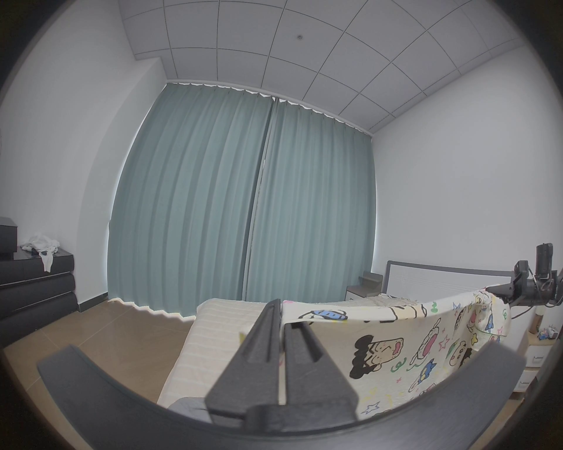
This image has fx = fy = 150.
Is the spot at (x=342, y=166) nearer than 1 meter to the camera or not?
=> no
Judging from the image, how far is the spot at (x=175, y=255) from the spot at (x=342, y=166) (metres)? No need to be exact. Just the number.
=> 2.3
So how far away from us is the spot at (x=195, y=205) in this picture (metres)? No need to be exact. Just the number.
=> 1.4
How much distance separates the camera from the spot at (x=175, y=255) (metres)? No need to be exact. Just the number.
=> 1.3
